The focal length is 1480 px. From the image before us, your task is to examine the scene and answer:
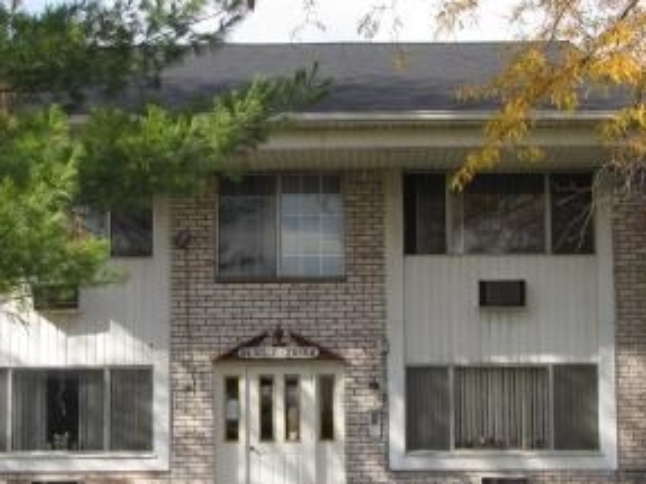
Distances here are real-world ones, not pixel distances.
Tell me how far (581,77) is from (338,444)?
8.76 metres

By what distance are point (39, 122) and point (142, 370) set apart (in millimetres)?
10713

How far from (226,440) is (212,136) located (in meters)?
10.3

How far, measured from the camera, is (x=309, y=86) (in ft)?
40.5

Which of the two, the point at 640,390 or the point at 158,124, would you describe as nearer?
the point at 158,124

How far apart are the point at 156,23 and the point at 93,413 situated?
32.3 feet

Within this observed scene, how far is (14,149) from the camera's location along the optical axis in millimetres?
10154

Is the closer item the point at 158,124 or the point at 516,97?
the point at 158,124

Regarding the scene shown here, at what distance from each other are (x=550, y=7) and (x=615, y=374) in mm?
8681

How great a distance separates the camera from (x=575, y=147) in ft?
65.6

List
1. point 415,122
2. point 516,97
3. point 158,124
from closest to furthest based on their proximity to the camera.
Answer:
1. point 158,124
2. point 516,97
3. point 415,122

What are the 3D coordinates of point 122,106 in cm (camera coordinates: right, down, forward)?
(-180, -121, 1330)

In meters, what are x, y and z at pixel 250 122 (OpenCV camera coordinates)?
(-0.57, -0.94, 11.70)

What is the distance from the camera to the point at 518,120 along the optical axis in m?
14.3

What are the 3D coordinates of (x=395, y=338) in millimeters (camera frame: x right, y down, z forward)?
(1020, 1375, 21017)

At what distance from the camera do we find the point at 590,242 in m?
21.4

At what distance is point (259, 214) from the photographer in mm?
21311

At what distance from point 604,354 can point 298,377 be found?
171 inches

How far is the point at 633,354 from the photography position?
21.1m

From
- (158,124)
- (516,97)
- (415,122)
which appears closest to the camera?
(158,124)

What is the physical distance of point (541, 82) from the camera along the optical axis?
1397 centimetres

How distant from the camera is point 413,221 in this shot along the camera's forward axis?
21.4m

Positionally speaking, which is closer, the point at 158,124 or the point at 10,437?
the point at 158,124
